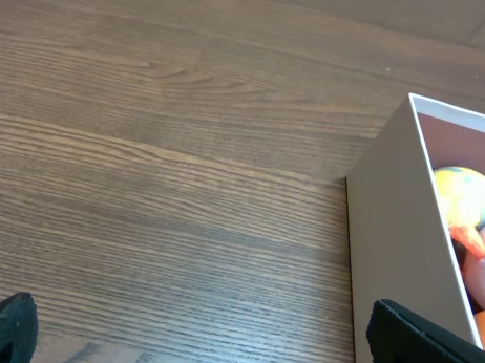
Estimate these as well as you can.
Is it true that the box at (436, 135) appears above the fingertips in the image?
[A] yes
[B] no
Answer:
[A] yes
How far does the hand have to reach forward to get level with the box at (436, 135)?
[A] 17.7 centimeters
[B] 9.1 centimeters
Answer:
[A] 17.7 centimeters
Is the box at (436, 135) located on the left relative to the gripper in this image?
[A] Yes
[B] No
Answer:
[B] No
